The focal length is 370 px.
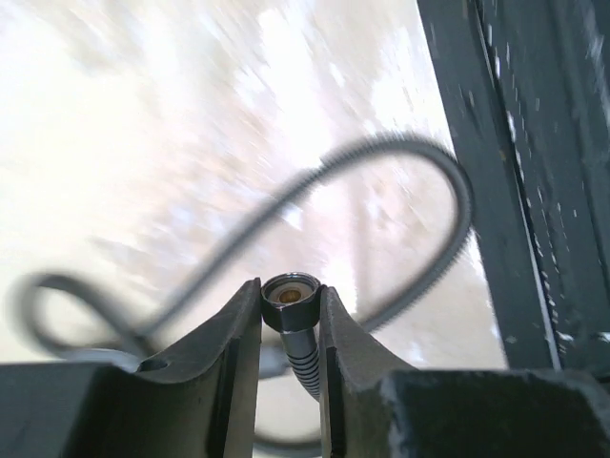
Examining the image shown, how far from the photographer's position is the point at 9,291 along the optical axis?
0.392 metres

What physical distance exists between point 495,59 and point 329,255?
19.5cm

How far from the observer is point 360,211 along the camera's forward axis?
0.308 m

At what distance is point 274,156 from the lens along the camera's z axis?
1.033 ft

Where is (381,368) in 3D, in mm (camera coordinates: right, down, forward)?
(14, 27, 72)

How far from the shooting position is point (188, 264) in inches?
13.61

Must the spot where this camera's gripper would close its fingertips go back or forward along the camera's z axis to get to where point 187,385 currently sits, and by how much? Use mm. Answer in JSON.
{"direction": "back", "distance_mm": 93}

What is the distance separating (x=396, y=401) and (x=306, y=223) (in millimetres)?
287

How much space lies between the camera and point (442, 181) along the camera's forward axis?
0.958ft

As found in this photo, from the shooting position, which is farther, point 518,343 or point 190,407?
point 518,343

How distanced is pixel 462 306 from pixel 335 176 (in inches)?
5.90

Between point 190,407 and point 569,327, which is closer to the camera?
point 190,407

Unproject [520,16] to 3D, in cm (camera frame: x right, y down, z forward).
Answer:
(14.9, -15.3, 26.1)

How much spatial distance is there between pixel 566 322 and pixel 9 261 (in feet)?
1.731

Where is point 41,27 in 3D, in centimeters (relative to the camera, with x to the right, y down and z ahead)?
(-24.7, -18.8, 33.8)

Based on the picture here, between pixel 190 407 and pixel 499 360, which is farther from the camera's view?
pixel 499 360

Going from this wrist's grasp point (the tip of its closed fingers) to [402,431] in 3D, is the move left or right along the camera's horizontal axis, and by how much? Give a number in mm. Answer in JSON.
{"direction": "right", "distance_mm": 16}

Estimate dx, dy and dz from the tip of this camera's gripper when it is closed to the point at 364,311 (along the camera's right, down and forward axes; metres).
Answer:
(0.054, 0.044, 0.172)

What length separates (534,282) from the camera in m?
0.291

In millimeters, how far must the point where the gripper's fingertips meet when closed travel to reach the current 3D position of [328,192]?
174

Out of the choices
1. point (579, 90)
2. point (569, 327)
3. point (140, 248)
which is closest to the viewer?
point (579, 90)

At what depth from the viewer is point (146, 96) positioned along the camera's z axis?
328 mm

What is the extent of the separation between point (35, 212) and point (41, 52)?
0.500 feet

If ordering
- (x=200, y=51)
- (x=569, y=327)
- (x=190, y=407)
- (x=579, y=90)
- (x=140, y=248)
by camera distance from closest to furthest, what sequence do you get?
1. (x=190, y=407)
2. (x=579, y=90)
3. (x=569, y=327)
4. (x=200, y=51)
5. (x=140, y=248)

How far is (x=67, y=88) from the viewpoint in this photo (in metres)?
0.342

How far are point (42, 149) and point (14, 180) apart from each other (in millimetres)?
48

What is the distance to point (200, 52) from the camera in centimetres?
31.3
